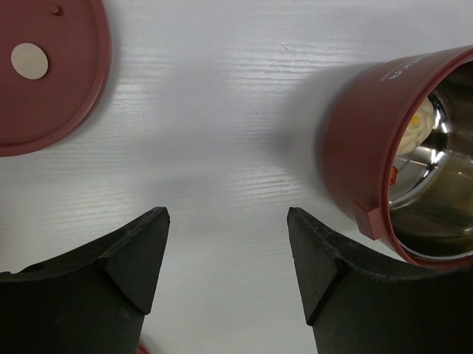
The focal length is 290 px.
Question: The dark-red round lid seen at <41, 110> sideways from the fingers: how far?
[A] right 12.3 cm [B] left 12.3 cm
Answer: B

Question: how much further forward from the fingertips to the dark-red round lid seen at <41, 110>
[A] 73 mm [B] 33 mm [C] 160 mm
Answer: A

